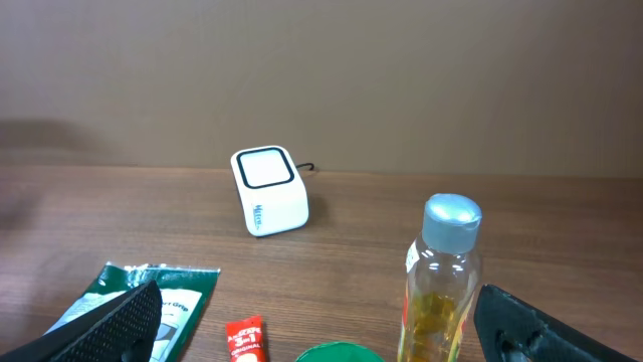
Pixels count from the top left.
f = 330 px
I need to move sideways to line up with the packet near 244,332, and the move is 2.7 inches left.
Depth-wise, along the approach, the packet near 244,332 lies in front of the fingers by 5.4 inches.
